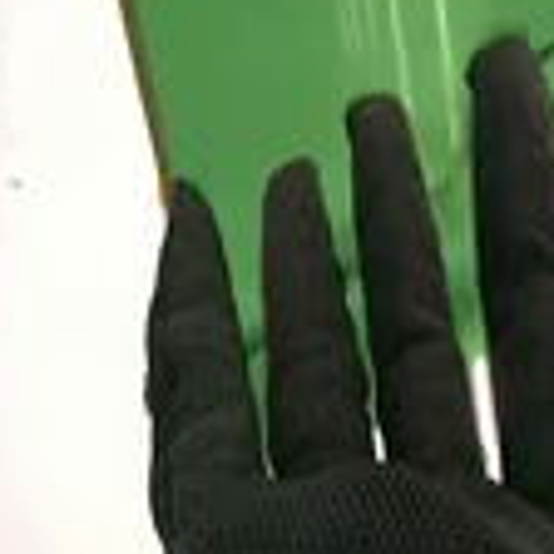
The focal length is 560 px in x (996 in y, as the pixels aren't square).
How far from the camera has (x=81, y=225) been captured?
0.341m

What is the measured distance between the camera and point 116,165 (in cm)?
39.9

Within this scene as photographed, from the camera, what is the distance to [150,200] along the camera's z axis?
45.1 centimetres

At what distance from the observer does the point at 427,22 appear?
4.313 feet

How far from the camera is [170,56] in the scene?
1333 millimetres

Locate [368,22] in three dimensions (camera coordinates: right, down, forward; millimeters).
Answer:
(221, -347, 1318)

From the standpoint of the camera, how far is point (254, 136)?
54.53 inches

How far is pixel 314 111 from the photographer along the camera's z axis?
1.369 metres

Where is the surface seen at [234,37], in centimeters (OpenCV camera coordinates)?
(-9.4, -31.7, 132.5)

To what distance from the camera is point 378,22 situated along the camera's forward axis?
1.317 metres

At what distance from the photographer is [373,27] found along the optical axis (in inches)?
51.94
